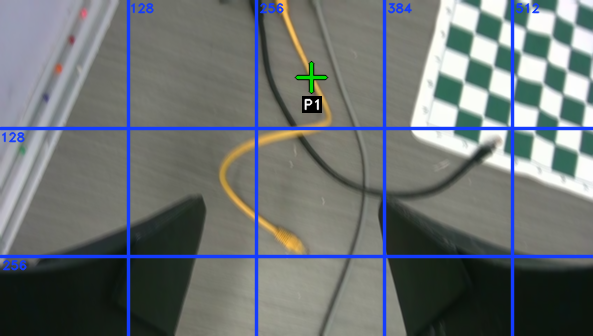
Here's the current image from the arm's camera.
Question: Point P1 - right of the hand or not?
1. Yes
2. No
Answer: 1

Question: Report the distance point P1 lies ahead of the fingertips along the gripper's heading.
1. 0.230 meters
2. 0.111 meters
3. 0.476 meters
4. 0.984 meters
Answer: 1

